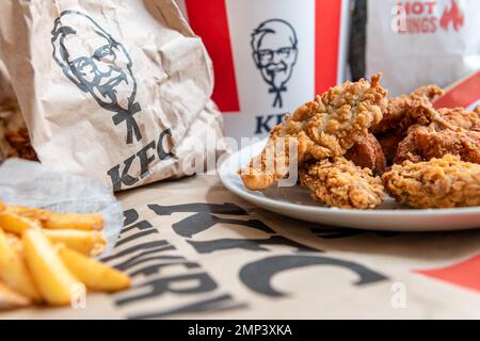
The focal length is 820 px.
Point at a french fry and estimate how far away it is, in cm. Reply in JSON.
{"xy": [61, 218], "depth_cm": 51.9}
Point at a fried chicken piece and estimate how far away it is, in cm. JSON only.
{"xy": [319, 130], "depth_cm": 58.5}
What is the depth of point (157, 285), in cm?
48.0
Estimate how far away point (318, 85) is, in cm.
81.1
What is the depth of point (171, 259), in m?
0.511
